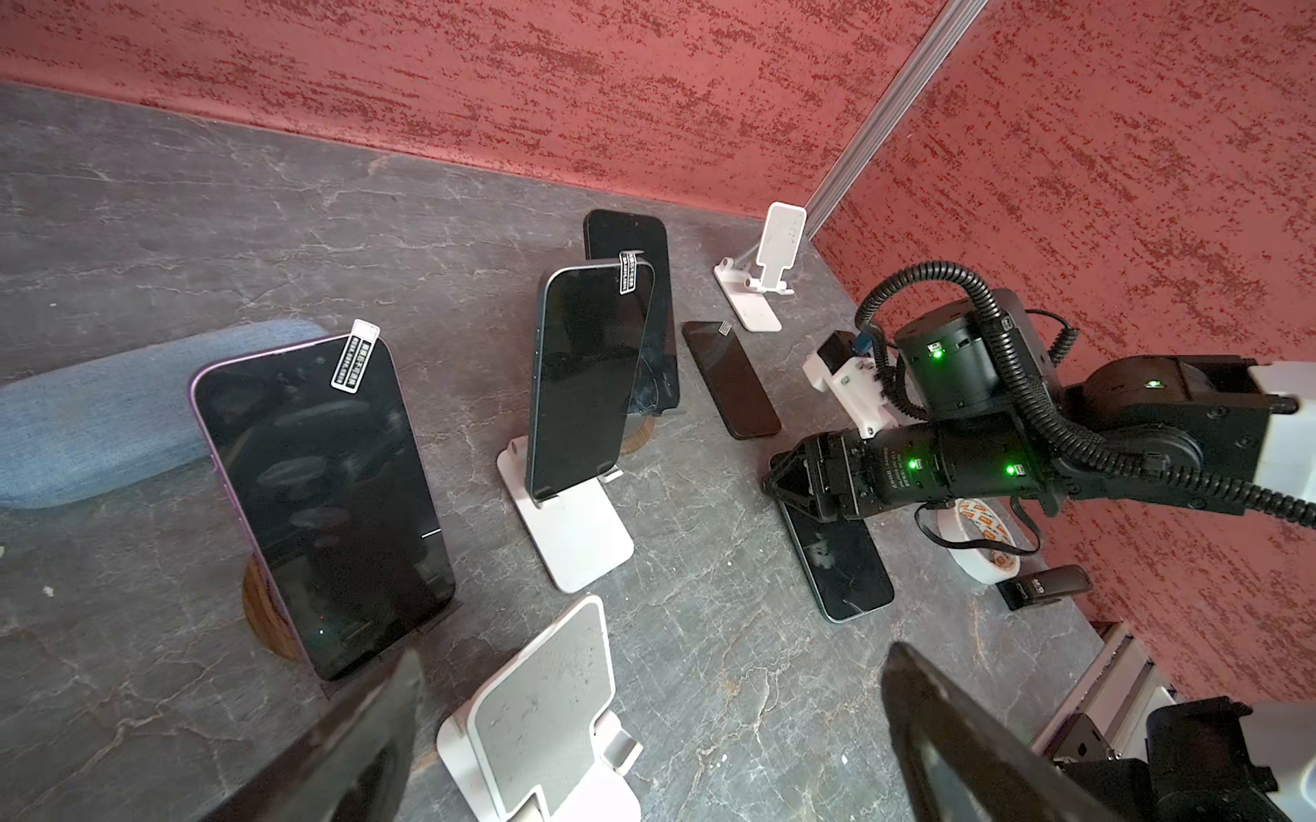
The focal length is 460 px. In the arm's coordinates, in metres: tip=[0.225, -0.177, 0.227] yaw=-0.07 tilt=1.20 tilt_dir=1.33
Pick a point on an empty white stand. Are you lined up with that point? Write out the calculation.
Empty white stand: pixel (542, 711)
Spot straight below the gripper: (519, 749)
Offset right in the picture ≈ 0.006 m
Offset up in the picture ≈ 0.012 m
Picture right, in the arm's axes = (cos(yaw), sin(yaw)) = (cos(-0.07), sin(-0.07)) = (0.998, -0.070)
Picture up, in the arm's axes = (-sin(yaw), cos(yaw)) = (0.070, 0.998)
Move = offset right × picture right + offset up × picture up = 0.006 × (0.998, -0.070) + 0.012 × (0.070, 0.998) = (0.007, 0.012) m
Target = tip + move = (0.225, -0.177) + (0.007, 0.012) = (0.232, -0.165) m
Length of the move = √(0.007² + 0.012²) = 0.014 m
Lined up (within 0.02 m)? 0.014 < 0.02, so yes
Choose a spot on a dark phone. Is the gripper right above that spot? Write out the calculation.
Dark phone: pixel (840, 562)
Spot straight below the gripper: (519, 749)
Offset right in the picture ≈ 0.290 m
Offset up in the picture ≈ 0.152 m
Picture right, in the arm's axes = (cos(yaw), sin(yaw)) = (cos(-0.07), sin(-0.07)) = (0.998, -0.070)
Picture up, in the arm's axes = (-sin(yaw), cos(yaw)) = (0.070, 0.998)
Move = offset right × picture right + offset up × picture up = 0.290 × (0.998, -0.070) + 0.152 × (0.070, 0.998) = (0.300, 0.131) m
Target = tip + move = (0.225, -0.177) + (0.300, 0.131) = (0.525, -0.046) m
Length of the move = √(0.300² + 0.131²) = 0.327 m
Lined up (within 0.02 m)? 0.327 ≥ 0.02, so no
